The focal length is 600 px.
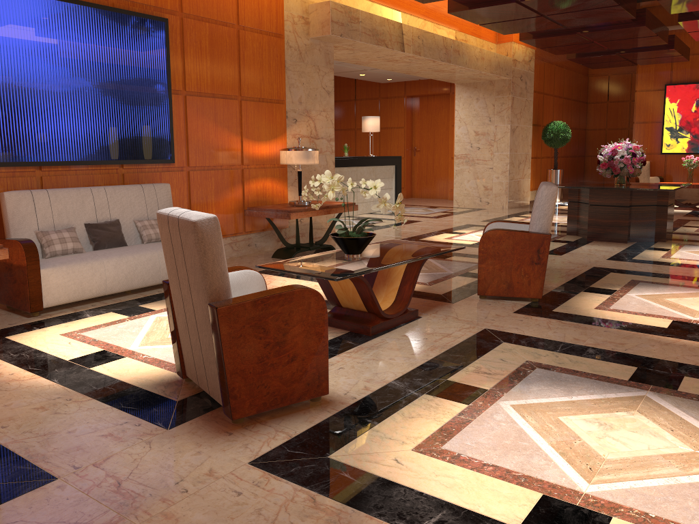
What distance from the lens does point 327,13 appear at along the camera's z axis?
7798mm

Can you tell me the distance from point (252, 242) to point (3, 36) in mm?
3464

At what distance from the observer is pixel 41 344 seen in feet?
13.0

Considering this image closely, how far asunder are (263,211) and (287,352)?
4166 mm

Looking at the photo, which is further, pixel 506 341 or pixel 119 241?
pixel 119 241

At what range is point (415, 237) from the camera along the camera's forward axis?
882cm

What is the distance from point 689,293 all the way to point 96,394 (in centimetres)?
477

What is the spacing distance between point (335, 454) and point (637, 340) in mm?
2442

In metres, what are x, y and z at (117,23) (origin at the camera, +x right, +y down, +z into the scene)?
(-2.18, -2.01, 5.67)

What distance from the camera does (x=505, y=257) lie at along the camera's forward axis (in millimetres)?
4941

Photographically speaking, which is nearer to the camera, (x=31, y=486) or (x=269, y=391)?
(x=31, y=486)

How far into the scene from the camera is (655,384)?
10.5 feet

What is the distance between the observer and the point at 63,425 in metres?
2.77

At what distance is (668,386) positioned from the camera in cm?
317

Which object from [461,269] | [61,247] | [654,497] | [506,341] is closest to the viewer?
[654,497]

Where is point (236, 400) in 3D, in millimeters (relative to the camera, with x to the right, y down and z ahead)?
(-504, 727, 2697)

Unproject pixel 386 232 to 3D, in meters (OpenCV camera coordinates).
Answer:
(0.58, -0.09, 9.37)

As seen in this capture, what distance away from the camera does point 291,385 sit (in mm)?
2853

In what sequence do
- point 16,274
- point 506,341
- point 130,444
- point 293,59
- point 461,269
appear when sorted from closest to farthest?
point 130,444
point 506,341
point 16,274
point 461,269
point 293,59

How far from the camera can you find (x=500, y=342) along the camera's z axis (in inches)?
154

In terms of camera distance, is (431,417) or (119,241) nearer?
(431,417)

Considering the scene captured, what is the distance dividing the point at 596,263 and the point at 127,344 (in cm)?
501

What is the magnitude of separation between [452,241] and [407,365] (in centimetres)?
505
